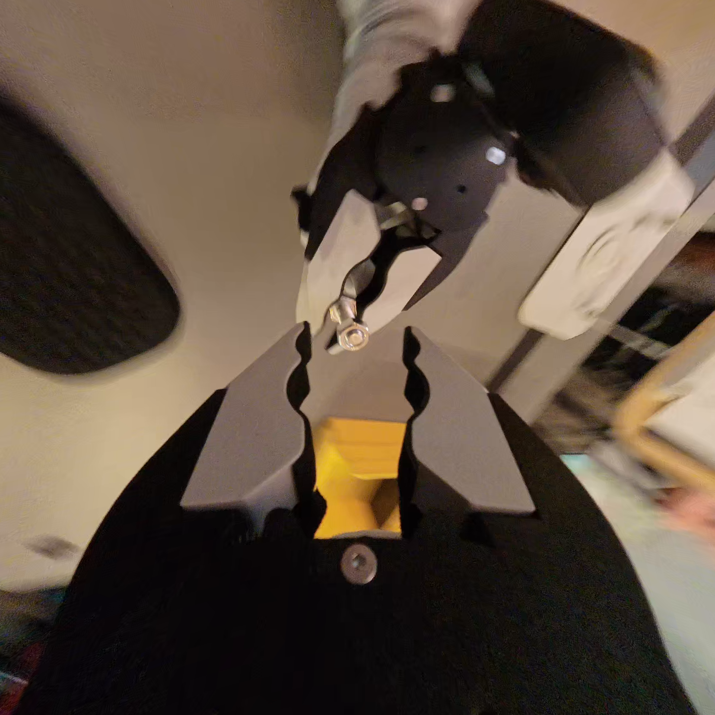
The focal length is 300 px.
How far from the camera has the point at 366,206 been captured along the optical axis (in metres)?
0.15

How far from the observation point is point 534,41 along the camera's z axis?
84mm

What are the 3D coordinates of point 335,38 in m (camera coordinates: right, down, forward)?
(-0.014, -0.211, 0.199)

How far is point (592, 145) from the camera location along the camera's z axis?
76 millimetres

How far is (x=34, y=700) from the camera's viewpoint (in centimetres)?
3.9

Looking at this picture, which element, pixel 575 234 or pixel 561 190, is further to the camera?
pixel 575 234

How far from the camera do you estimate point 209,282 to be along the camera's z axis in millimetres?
260

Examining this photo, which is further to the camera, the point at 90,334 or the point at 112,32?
the point at 90,334

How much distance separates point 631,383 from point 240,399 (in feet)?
7.30

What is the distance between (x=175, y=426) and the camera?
32.9 centimetres

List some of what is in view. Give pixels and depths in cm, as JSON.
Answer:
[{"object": "nut", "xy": [352, 337], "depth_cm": 16.1}]

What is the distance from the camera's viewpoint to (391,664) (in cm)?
4.0

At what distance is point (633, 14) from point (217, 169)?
1.198 ft

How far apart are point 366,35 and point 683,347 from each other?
1.215ft

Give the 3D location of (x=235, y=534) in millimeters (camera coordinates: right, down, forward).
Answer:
(-24, 35, 59)

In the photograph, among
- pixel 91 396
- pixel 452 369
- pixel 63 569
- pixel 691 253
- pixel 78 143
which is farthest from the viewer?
pixel 691 253

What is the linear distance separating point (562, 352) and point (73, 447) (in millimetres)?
667

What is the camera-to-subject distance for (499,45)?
97mm
